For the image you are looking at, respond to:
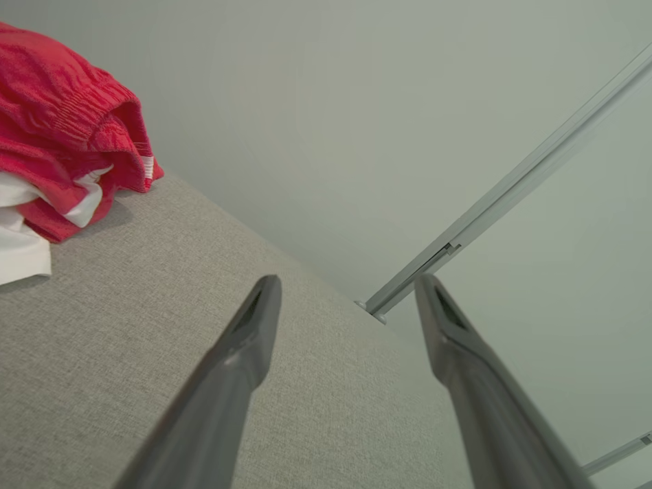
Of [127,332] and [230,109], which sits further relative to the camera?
[230,109]

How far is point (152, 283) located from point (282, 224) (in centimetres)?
47.4

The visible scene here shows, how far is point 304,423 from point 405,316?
626 mm

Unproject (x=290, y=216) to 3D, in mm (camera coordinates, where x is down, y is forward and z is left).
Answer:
(-59, 727, 73)

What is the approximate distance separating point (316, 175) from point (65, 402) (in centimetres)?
56.0

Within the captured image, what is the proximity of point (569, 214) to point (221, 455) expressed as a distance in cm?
83.5

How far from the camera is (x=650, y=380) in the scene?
86.8 centimetres

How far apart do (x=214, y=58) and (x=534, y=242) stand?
0.746 m

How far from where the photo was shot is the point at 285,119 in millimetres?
637

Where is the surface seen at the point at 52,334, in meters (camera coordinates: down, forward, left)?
(0.050, 0.198, 0.152)

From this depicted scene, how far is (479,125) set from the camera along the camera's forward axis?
2.033 feet

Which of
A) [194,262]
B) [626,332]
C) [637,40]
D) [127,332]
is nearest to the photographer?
[127,332]

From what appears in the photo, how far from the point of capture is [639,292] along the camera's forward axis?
0.755m

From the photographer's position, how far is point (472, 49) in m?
0.560

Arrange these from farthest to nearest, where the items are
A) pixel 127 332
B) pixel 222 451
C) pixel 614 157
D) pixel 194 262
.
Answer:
pixel 614 157
pixel 194 262
pixel 127 332
pixel 222 451

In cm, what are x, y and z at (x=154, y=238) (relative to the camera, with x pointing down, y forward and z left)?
(-0.5, 30.6, 14.8)

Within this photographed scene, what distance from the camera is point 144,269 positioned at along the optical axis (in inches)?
10.77

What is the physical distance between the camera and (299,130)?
0.645 m

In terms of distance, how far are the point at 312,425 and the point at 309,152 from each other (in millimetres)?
510

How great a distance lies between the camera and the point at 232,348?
0.081 meters

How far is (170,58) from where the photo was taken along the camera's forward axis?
0.600 metres

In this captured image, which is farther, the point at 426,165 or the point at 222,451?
the point at 426,165

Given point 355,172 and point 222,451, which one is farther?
point 355,172
